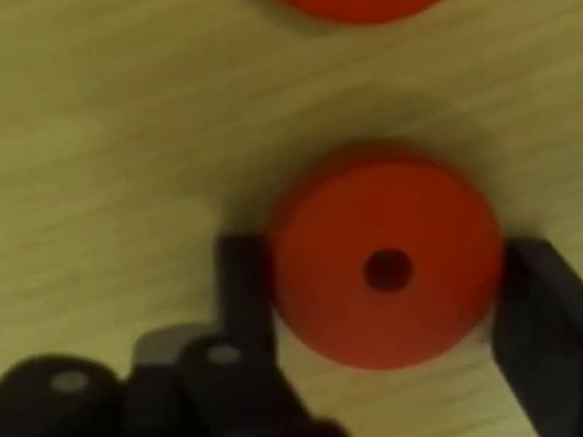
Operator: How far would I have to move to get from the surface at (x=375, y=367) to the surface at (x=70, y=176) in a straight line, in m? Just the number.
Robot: 0.057
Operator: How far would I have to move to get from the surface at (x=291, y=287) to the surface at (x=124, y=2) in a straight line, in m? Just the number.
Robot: 0.051
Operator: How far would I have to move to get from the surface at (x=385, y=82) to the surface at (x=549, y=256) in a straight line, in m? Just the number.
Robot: 0.036
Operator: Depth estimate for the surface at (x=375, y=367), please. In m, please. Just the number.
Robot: 0.166
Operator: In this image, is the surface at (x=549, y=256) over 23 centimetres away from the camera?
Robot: no
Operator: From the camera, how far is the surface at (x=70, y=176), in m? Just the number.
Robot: 0.162
